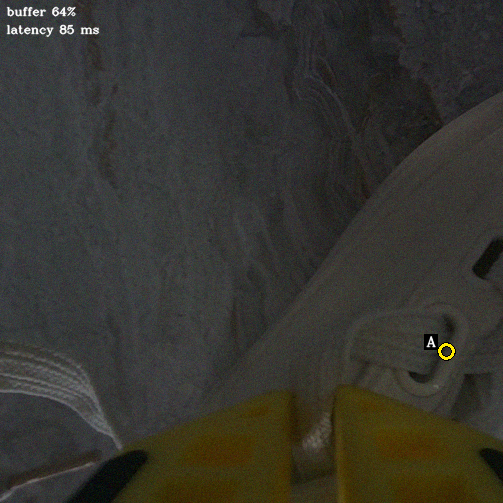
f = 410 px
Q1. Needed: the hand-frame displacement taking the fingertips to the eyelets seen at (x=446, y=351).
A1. right: 3.2 cm, up: 0.9 cm, forward: 0.8 cm

